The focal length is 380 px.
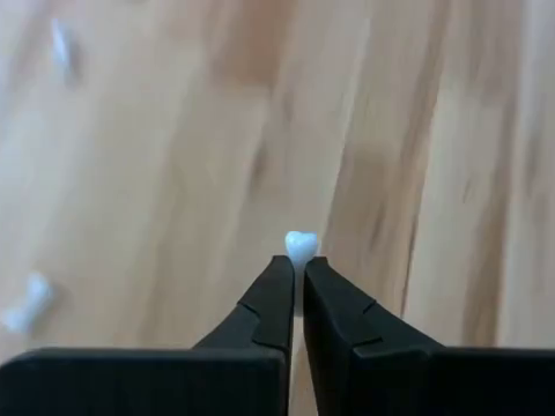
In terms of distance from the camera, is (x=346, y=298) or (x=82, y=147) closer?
(x=346, y=298)

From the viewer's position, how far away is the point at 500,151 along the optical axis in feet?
0.64

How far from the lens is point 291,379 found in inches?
6.33

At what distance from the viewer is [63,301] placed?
16.4 centimetres

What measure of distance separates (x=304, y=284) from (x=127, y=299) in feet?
0.36

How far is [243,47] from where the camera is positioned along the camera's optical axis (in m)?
0.20

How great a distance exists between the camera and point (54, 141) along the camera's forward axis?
0.18 metres

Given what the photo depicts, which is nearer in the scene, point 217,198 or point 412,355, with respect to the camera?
point 412,355

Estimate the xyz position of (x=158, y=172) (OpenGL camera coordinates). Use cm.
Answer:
(-5.9, 1.7, -18.3)

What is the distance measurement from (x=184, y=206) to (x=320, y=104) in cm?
8.8

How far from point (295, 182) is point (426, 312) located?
0.09 meters

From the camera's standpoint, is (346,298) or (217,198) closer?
(346,298)

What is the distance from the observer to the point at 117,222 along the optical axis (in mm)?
175

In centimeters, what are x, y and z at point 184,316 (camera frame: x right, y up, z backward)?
(-4.2, -4.8, -16.5)

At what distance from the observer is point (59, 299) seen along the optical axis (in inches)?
6.46

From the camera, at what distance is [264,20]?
210 millimetres

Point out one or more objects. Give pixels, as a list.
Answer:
- tiny white bone trinket (300, 243)

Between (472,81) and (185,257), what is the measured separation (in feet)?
0.58
